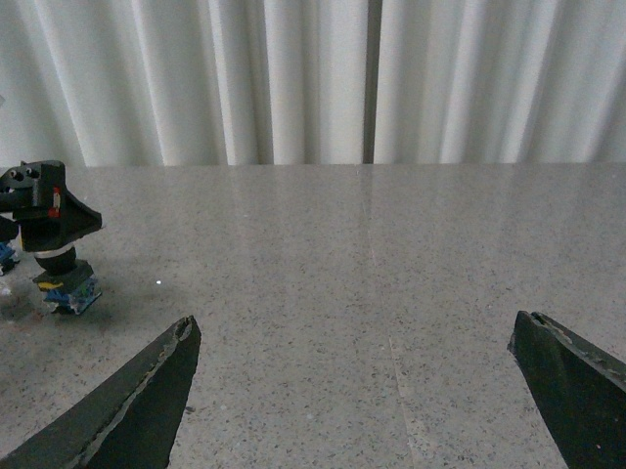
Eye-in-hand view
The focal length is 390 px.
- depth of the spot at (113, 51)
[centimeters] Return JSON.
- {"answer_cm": 64.8}
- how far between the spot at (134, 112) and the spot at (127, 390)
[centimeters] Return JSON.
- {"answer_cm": 74.6}
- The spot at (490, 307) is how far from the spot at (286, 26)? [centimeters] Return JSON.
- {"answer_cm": 50.6}
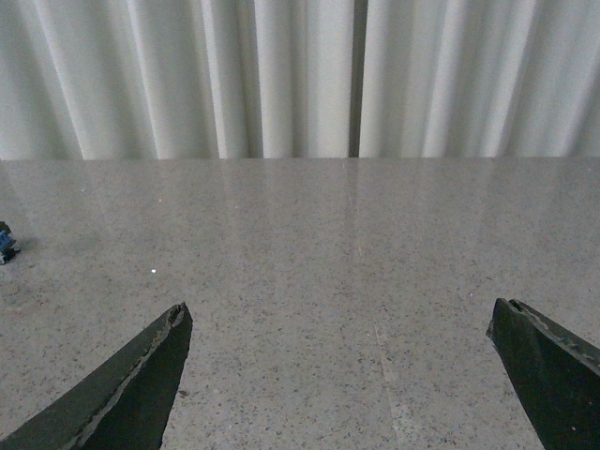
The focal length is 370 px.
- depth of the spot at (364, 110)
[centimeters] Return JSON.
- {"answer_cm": 67.1}
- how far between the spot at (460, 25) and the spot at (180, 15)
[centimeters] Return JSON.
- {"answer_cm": 46.3}
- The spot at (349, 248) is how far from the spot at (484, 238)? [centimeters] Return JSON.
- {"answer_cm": 16.6}
